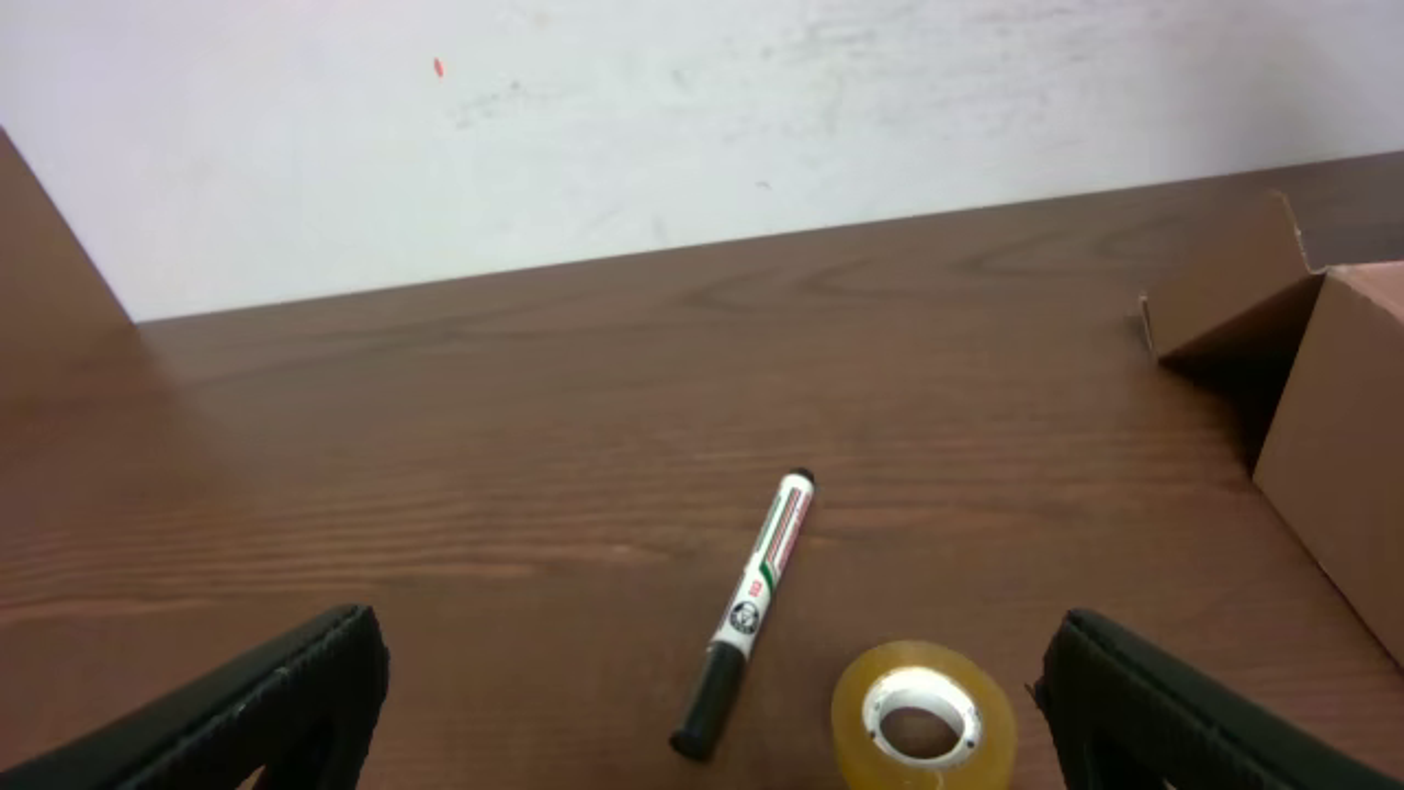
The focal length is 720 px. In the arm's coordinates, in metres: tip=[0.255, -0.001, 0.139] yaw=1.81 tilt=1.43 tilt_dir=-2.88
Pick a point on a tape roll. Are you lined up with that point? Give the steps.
Tape roll: at (904, 676)
Going straight down, the gripper lands: below the picture
Gap right in the picture: about 0.048 m
Gap up in the picture: about 0.081 m
Picture right, in the arm's axes = (cos(yaw), sin(yaw)) = (cos(1.81), sin(1.81)) = (-0.237, 0.972)
Picture up, in the arm's axes = (-sin(yaw), cos(yaw)) = (-0.972, -0.237)
Move = gap right * picture right + gap up * picture up = 0.048 * (-0.237, 0.972) + 0.081 * (-0.972, -0.237) = (-0.090, 0.027) m
Goal = tip + move = (0.255, -0.001) + (-0.090, 0.027) = (0.165, 0.026) m
Length of the move = sqrt((-0.090)^2 + 0.027^2) = 0.094 m
Lined up (within 0.02 m)? 0.094 >= 0.02, so no
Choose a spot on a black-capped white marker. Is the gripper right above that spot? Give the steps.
Black-capped white marker: at (729, 650)
Going straight down, the gripper lands: below the picture
Gap right in the picture: about -0.010 m
Gap up in the picture: about 0.101 m
Picture right, in the arm's axes = (cos(yaw), sin(yaw)) = (cos(1.81), sin(1.81)) = (-0.237, 0.972)
Picture up, in the arm's axes = (-sin(yaw), cos(yaw)) = (-0.972, -0.237)
Move = gap right * picture right + gap up * picture up = -0.010 * (-0.237, 0.972) + 0.101 * (-0.972, -0.237) = (-0.096, -0.034) m
Goal = tip + move = (0.255, -0.001) + (-0.096, -0.034) = (0.159, -0.035) m
Length of the move = sqrt((-0.096)^2 + (-0.034)^2) = 0.102 m
Lined up (within 0.02 m)? 0.102 >= 0.02, so no
